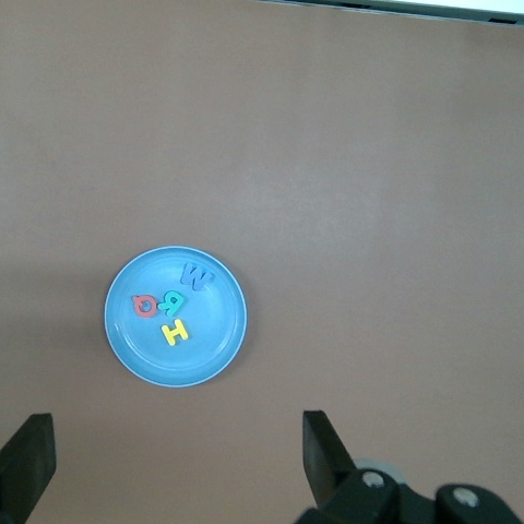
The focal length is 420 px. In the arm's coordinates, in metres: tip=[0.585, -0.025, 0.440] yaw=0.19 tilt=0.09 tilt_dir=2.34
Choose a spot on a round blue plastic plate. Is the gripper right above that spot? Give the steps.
Round blue plastic plate: pixel (175, 302)
Going straight down, the gripper lands at: (211, 292)
Error right in the picture ≈ -0.053 m
Error up in the picture ≈ -0.014 m
Picture right, in the arm's axes = (cos(yaw), sin(yaw)) = (cos(0.19), sin(0.19)) = (0.982, 0.189)
Picture up, in the arm's axes = (-sin(yaw), cos(yaw)) = (-0.189, 0.982)
Move = error right · picture right + error up · picture up = -0.053 · (0.982, 0.189) + (-0.014) · (-0.189, 0.982) = (-0.049, -0.024) m
Goal = tip + move = (0.585, -0.025) + (-0.049, -0.024) = (0.536, -0.049) m
Distance to move = √((-0.049)² + (-0.024)²) = 0.055 m
Lined up (within 0.02 m)? 0.055 ≥ 0.02, so no
